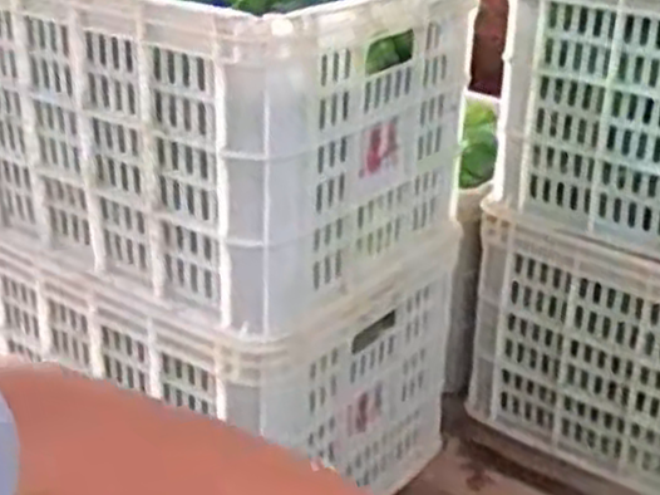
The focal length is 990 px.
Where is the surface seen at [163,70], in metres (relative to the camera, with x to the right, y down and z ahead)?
(-0.137, -0.145, 0.812)

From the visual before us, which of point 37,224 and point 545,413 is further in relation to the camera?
point 545,413

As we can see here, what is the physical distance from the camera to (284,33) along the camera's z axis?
74.8 cm

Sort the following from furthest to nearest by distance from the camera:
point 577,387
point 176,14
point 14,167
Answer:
point 577,387 > point 14,167 > point 176,14

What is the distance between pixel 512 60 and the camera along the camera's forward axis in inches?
41.81

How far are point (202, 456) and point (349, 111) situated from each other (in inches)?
19.76

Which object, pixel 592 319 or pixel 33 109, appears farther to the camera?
pixel 592 319

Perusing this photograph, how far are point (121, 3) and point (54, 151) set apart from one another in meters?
0.198

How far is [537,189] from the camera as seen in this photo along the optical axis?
3.552ft

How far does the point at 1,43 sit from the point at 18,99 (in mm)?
55

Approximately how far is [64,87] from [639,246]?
599 mm

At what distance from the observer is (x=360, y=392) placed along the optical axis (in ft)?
3.354

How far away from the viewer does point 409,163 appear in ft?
3.136

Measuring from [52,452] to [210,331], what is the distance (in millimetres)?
515

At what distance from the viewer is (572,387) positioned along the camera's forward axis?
114.2 centimetres

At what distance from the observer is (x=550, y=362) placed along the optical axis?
3.758ft

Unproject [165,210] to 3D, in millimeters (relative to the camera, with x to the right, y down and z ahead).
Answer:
(-145, -33, 873)

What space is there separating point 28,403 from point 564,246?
2.591 feet

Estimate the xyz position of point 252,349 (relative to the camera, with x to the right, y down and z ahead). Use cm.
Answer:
(-6.7, 8.8, 86.3)

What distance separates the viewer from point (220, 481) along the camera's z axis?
0.386 meters

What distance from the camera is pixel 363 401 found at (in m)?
1.030

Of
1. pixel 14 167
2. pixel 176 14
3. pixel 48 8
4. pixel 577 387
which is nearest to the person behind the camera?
pixel 176 14

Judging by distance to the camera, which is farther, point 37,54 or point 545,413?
point 545,413
